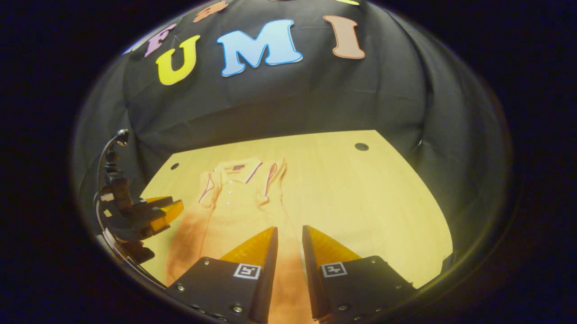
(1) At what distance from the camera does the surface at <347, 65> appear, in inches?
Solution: 16.7 in from the camera.
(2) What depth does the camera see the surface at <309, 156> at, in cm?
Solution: Approximately 50.1 cm.
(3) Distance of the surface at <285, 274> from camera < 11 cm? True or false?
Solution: false
